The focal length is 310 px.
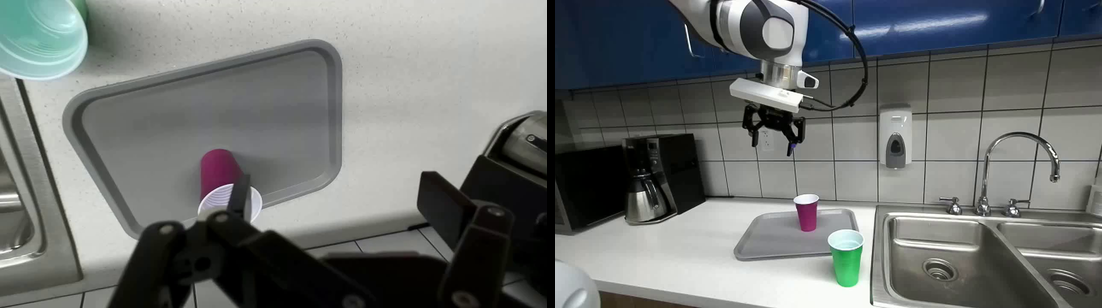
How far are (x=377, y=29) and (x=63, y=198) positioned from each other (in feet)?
1.853

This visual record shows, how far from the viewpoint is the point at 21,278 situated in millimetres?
545

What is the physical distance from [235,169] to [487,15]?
0.516 m

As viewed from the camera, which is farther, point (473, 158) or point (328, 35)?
point (473, 158)

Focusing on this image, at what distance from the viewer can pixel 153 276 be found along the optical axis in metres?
0.084

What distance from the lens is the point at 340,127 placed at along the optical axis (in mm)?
568

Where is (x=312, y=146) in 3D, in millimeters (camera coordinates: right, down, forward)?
(68, -8, 587)

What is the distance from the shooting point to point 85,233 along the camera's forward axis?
1.764 feet

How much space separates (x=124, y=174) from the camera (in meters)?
0.495

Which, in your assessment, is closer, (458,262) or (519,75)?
(458,262)

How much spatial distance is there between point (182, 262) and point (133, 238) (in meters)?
0.542

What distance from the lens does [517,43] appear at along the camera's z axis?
610 millimetres

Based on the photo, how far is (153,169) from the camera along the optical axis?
50.7 centimetres

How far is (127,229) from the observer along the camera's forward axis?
53.7 cm

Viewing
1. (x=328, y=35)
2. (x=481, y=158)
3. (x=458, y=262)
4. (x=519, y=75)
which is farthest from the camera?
(x=481, y=158)

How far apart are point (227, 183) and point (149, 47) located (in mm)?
207

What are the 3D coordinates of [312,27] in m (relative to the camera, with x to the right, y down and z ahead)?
(0.053, -0.183, 0.466)

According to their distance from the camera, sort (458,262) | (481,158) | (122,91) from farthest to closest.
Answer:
(481,158)
(122,91)
(458,262)

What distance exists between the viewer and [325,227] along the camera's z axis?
0.735 meters

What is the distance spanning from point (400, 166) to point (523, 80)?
0.317 m

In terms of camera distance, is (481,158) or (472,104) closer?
(472,104)

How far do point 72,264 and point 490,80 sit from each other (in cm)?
88.2

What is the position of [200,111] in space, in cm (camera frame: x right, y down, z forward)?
(-11.7, -6.0, 47.9)
